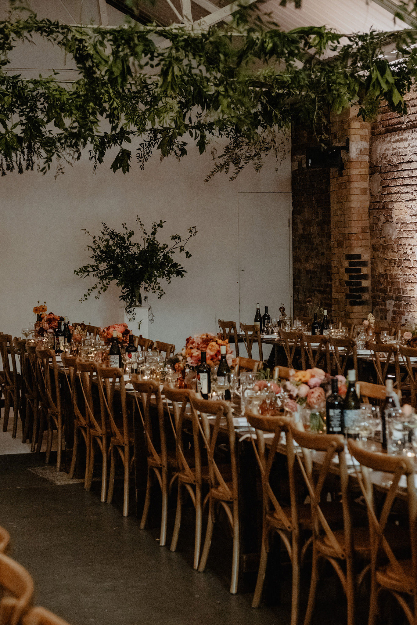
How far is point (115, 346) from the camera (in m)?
6.309
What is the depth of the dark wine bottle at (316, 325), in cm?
880.5
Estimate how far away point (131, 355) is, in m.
6.551
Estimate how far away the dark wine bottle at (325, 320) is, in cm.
885.2
